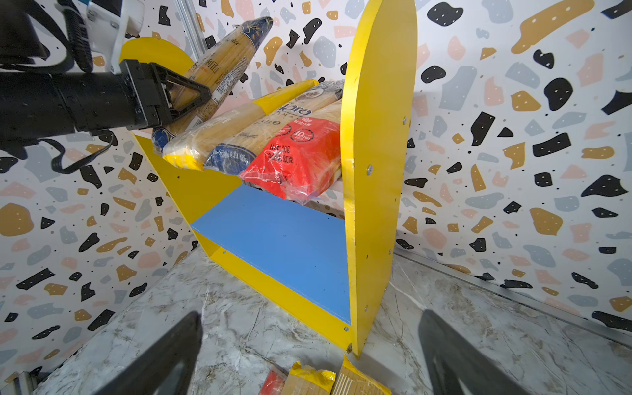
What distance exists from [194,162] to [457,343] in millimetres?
264

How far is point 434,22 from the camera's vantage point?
0.357 metres

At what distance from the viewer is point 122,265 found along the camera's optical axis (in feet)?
2.108

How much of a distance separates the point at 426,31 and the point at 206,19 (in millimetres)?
567

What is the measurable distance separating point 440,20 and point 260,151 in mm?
360

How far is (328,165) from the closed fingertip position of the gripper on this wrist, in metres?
0.117

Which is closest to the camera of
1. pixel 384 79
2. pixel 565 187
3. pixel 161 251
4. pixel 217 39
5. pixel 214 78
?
pixel 384 79

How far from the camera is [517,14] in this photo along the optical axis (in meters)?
0.304

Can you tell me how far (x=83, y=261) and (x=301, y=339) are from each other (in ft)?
1.923

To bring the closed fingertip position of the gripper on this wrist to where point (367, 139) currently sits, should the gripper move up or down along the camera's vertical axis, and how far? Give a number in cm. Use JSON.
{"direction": "up", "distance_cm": 9.8}

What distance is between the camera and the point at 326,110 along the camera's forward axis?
0.230 meters

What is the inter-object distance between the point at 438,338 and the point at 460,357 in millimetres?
12

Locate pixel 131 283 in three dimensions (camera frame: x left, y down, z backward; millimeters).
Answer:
(544, 250, -670)

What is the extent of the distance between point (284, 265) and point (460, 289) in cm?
41.9

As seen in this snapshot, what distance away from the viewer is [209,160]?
245 mm

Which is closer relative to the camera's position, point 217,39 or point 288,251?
point 288,251

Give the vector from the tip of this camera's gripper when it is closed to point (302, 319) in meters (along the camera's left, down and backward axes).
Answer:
(0.019, 0.221, -0.422)

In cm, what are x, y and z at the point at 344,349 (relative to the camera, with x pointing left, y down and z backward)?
(-6.8, 29.9, -45.8)

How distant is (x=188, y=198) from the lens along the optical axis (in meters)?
0.596

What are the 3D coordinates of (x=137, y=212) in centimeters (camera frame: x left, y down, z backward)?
(50.6, 4.8, -64.6)

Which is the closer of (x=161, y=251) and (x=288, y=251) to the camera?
(x=288, y=251)

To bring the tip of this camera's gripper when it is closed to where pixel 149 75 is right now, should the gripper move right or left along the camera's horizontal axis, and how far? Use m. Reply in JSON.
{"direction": "left", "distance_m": 0.184}

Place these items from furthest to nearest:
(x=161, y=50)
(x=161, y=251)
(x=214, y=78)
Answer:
(x=161, y=251) → (x=161, y=50) → (x=214, y=78)

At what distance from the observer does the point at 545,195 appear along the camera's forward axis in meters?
0.397

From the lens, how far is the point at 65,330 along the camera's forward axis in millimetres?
568

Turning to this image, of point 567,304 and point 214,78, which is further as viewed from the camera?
point 567,304

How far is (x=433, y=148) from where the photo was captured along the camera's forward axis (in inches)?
18.24
